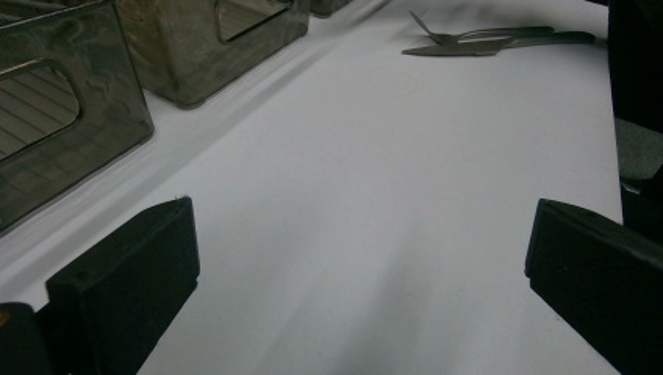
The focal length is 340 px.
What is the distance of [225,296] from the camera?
14.5cm

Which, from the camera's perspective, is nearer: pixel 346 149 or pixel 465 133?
pixel 346 149

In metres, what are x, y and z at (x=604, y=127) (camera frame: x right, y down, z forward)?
(0.212, -0.047, 0.261)

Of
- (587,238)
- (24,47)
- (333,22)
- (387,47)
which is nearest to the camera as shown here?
(587,238)

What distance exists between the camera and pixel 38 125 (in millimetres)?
194

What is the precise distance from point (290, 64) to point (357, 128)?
0.088m

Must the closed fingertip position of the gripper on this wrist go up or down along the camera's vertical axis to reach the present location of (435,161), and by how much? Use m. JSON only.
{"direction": "up", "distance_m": 0.024}

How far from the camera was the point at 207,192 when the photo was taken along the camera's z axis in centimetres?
18.0

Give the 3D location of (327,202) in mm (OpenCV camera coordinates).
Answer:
(-2, 8, 184)

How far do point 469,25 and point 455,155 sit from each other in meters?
0.215

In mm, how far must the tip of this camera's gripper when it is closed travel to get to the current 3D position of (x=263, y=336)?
68

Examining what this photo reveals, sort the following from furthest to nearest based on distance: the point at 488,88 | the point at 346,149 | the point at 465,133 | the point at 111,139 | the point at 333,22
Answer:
the point at 333,22, the point at 488,88, the point at 465,133, the point at 346,149, the point at 111,139

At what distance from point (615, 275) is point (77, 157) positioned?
0.681 ft

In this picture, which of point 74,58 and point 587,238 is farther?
point 74,58

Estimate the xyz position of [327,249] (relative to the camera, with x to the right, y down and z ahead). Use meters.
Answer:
(-0.002, 0.030, 0.165)

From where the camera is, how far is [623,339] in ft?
0.213

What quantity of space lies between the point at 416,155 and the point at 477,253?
0.239ft

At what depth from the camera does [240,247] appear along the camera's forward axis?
0.161 m

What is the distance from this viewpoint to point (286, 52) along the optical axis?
282 millimetres

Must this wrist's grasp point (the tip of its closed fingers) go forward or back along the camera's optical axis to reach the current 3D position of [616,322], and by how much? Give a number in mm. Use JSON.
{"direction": "back", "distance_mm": 48}

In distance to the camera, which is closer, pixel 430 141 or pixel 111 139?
pixel 111 139

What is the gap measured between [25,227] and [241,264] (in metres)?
0.101

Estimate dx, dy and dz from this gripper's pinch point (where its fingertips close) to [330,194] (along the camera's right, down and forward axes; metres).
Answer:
(-0.010, -0.004, 0.074)

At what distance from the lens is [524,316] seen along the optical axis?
0.153 m

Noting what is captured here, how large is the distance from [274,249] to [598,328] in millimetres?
124

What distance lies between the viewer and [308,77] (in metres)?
0.262

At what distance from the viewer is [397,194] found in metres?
0.193
